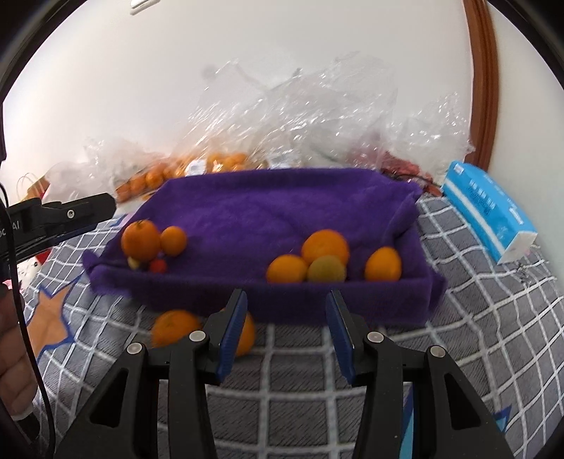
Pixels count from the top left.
real distance the spot at pixel column 387, row 332 to the checked cloth located at column 458, row 335: 0.066 metres
real distance the spot at pixel column 125, row 307 to the spot at pixel column 296, row 194: 0.259 metres
real distance the spot at pixel column 434, row 91 to the spot at pixel column 371, row 357: 0.546 metres
real distance the spot at pixel column 258, row 149 to the spot at pixel column 245, row 353: 0.302 metres
